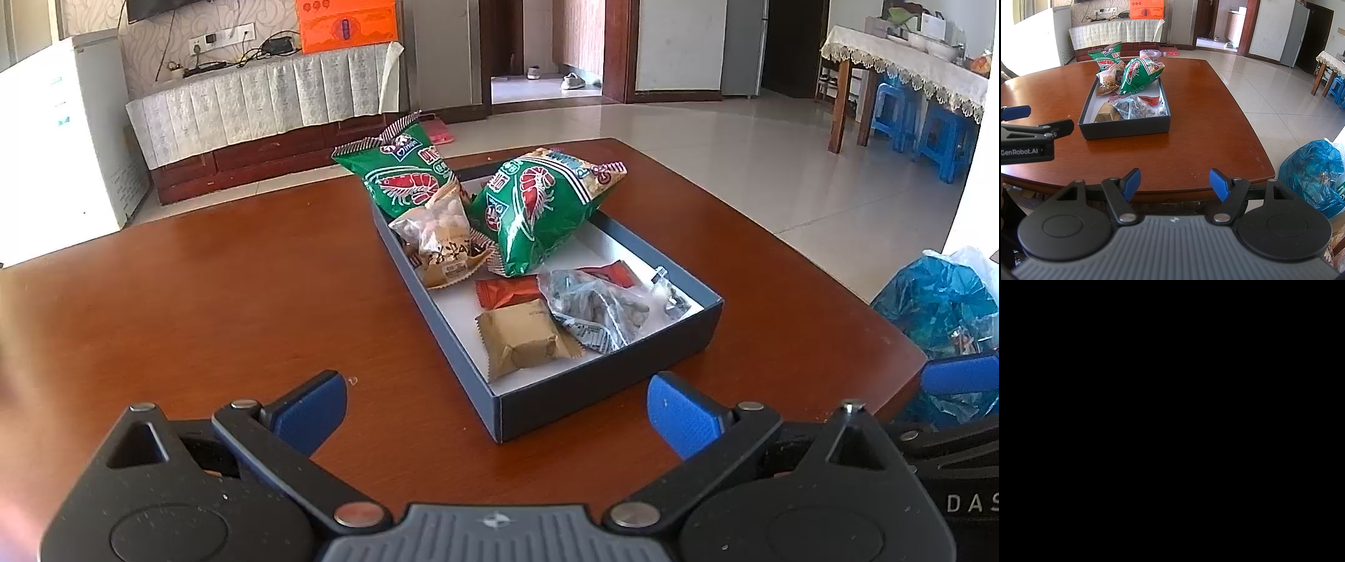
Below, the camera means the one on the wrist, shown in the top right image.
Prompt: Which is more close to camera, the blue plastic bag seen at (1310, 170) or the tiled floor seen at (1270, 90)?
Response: blue plastic bag

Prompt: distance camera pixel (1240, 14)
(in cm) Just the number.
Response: 227.8

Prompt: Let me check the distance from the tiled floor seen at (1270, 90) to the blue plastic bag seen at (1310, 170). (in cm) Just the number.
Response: 129.9

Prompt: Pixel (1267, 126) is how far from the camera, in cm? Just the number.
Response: 108.1

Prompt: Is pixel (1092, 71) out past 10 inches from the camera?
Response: yes

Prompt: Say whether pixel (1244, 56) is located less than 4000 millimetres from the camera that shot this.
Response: yes

